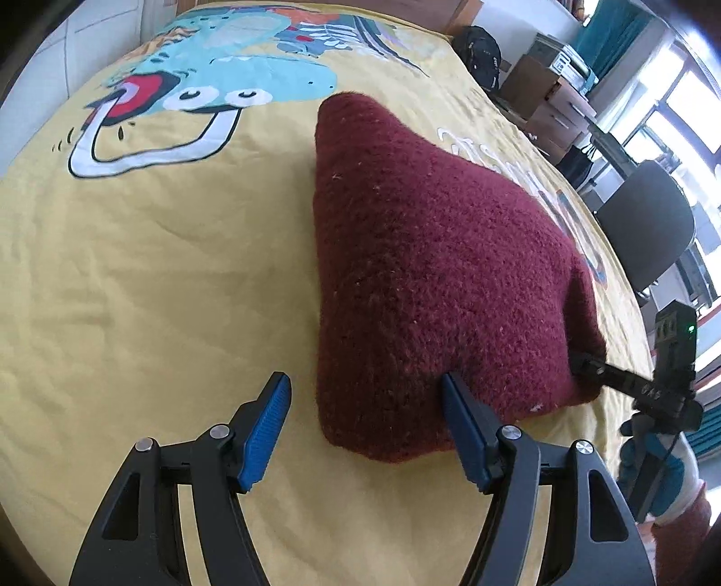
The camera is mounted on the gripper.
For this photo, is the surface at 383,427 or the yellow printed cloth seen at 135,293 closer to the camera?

The surface at 383,427.

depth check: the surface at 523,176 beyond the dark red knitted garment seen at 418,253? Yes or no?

Yes.

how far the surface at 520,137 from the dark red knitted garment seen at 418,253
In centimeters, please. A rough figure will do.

Approx. 81 centimeters.

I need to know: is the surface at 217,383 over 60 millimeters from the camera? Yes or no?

Yes.

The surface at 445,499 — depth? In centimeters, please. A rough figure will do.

Approx. 15 centimeters.

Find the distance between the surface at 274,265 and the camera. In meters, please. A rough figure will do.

Approx. 0.18 meters.

